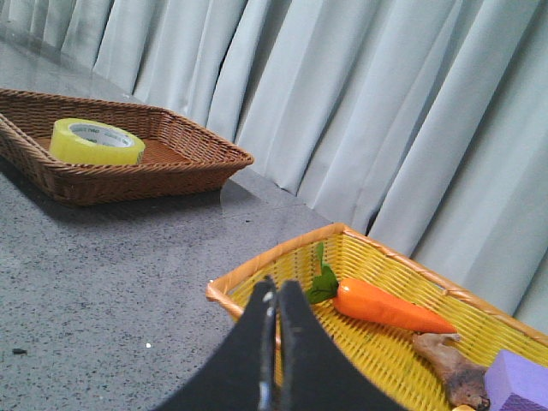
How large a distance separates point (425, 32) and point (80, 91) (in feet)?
2.317

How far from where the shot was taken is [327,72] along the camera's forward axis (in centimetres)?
74.1

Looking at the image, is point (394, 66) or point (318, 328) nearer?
point (318, 328)

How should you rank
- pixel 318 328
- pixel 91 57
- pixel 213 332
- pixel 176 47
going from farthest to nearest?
pixel 91 57 → pixel 176 47 → pixel 213 332 → pixel 318 328

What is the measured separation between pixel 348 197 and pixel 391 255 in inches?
8.22

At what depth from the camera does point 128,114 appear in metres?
0.714

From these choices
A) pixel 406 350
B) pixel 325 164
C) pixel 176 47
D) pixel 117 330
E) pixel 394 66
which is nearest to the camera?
pixel 117 330

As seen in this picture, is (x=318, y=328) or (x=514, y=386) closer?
(x=318, y=328)

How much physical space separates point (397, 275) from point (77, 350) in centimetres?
35.7

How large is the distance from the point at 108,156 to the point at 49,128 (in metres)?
0.172

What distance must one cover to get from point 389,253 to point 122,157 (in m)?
0.349

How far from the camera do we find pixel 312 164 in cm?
79.1

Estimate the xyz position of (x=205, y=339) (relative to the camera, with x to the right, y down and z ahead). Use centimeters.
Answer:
(-6.3, 12.4, 36.5)

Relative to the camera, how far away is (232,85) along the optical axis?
84.8 cm

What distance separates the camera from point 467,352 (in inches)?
18.19

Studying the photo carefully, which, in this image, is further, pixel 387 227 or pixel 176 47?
pixel 176 47

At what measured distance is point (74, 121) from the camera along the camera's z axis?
54.6 cm

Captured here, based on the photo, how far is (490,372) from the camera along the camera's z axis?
400 millimetres

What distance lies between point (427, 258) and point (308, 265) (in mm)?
296

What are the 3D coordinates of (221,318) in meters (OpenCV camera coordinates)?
(-0.053, 0.116, 0.397)

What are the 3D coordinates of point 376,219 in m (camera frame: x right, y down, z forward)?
(0.165, 0.038, 0.701)

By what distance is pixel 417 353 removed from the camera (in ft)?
1.436

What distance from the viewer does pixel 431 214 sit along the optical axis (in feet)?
2.170
